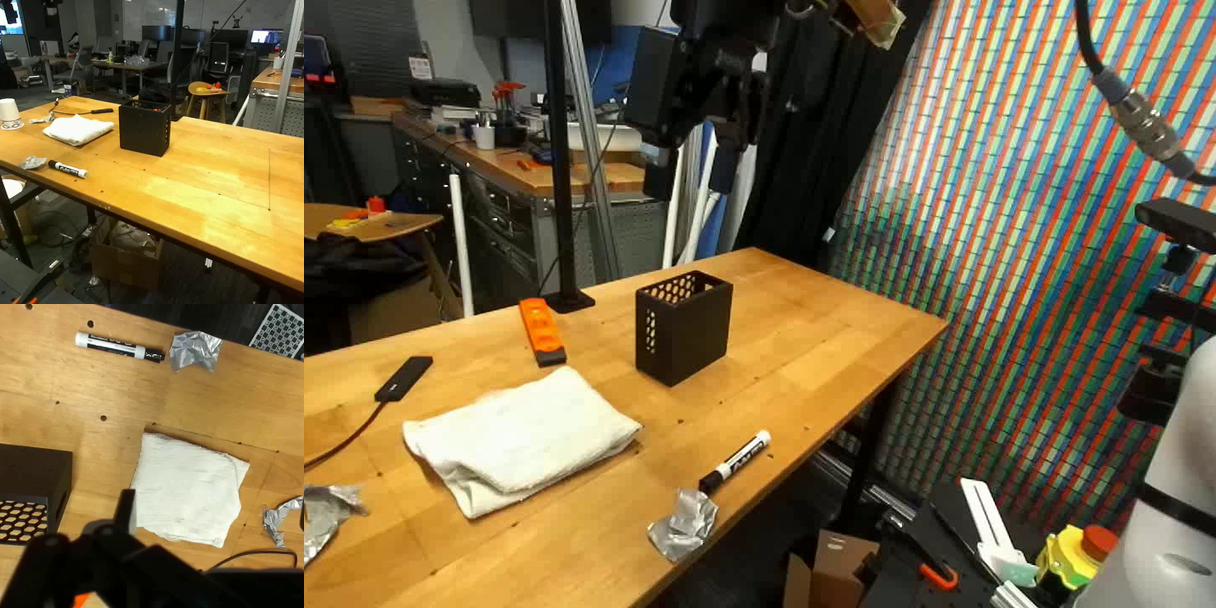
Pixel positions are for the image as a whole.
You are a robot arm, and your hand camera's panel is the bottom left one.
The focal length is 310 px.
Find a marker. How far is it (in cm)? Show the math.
Location: (118, 347)
Edges: (74, 338), (164, 356)
Size in pixels = sqrt((164 - 74)^2 + (356 - 338)^2) = 92 px
Physical size: about 12.1 cm
Distance from the camera = focal length * physical size / size in pixels = 310 * 12.1 / 92 = 40.8 cm
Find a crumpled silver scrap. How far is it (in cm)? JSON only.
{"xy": [195, 349], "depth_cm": 43.1}
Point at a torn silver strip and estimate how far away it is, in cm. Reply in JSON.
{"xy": [274, 517], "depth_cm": 56.3}
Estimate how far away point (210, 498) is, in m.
0.523
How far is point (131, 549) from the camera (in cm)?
10.2
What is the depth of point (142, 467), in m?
0.482
